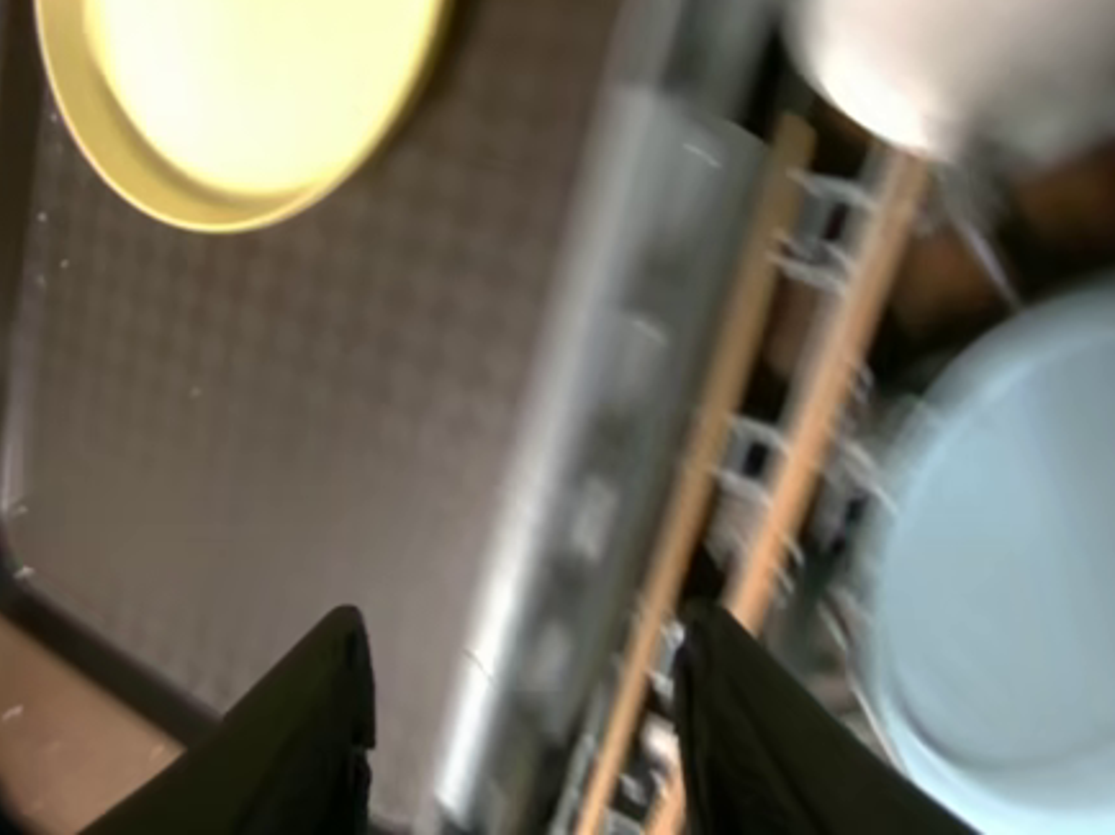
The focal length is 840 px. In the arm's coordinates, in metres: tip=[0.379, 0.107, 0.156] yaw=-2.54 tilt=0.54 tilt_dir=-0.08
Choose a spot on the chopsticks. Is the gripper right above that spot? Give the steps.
Chopsticks: at (700, 466)
Spot straight below the gripper: (739, 448)
Offset right in the image ≈ -0.010 m
Offset up in the image ≈ -0.005 m
Image right, in the arm's axes = (cos(yaw), sin(yaw)) = (cos(-2.54), sin(-2.54)) = (-0.824, -0.566)
Image up, in the arm's axes = (-sin(yaw), cos(yaw)) = (0.566, -0.824)
Move = offset right × image right + offset up × image up = -0.010 × (-0.824, -0.566) + (-0.005) × (0.566, -0.824) = (0.005, 0.010) m
Target = tip + move = (0.379, 0.107) + (0.005, 0.010) = (0.384, 0.117) m
Distance to move = √(0.005² + 0.010²) = 0.011 m
Lined up (within 0.02 m)? 0.011 < 0.02, so yes
